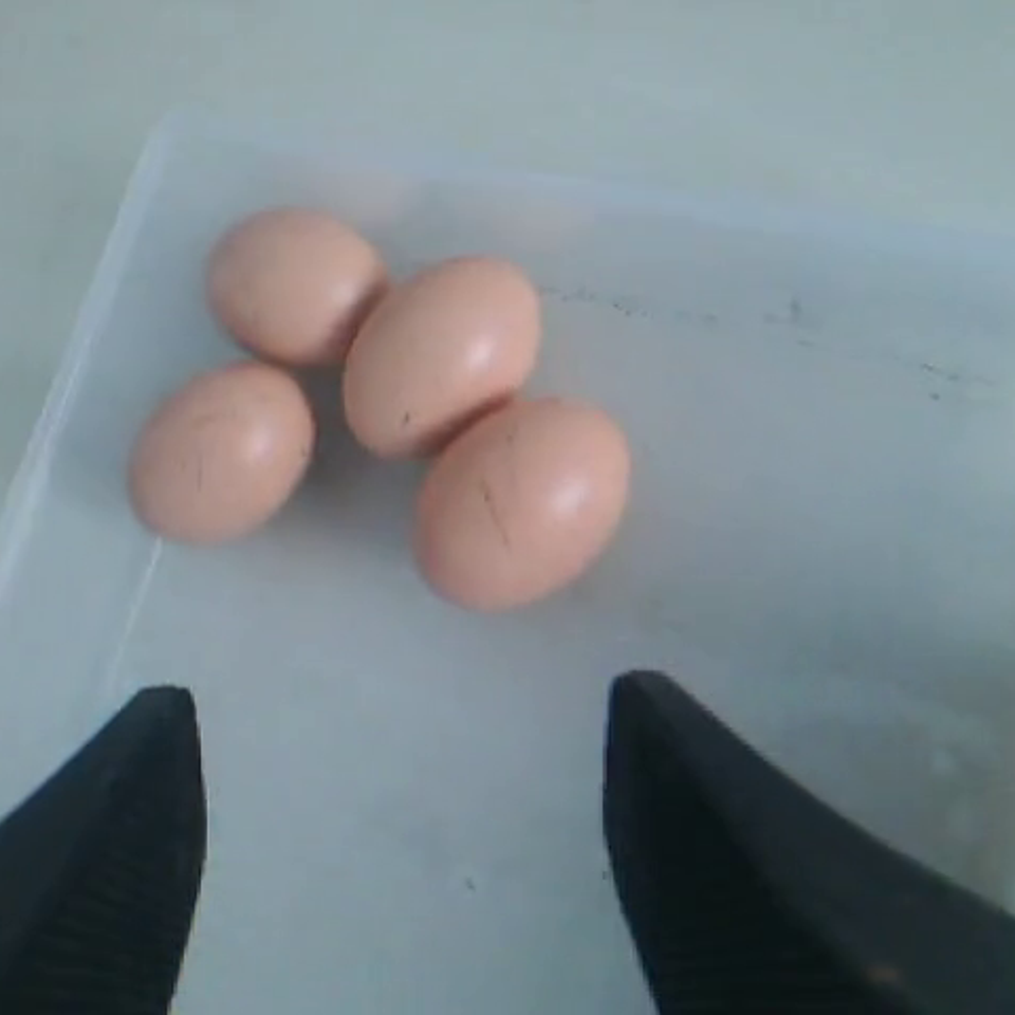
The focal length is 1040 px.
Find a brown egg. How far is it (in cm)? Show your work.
Position in the image: (521, 506)
Endpoints: (418, 555), (626, 451)
Span in pixels = sqrt((626 - 418)^2 + (555 - 451)^2) = 233 px
Real span ≈ 5.4 cm
Depth = focal length * real span / span in pixels = 1040 * 5.4 / 233 = 24.1 cm
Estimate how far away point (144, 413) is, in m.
0.332
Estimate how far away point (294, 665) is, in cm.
29.1
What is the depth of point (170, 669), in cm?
30.6
